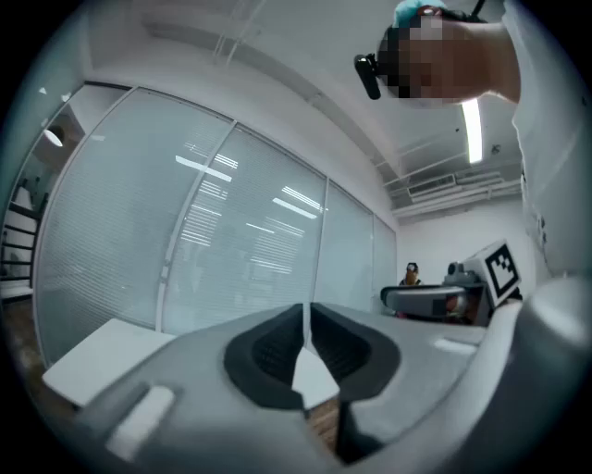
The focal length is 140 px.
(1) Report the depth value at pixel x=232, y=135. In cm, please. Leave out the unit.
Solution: 99.1
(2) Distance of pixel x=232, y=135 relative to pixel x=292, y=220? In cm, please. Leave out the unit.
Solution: 93.5
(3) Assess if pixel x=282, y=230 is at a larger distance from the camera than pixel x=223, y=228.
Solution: yes
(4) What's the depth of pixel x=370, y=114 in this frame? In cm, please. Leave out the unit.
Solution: 153.1
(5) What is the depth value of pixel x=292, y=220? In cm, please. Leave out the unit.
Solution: 124.7
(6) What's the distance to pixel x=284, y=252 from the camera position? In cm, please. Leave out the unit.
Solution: 115.6
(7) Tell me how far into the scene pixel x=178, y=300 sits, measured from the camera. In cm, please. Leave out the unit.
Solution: 66.1
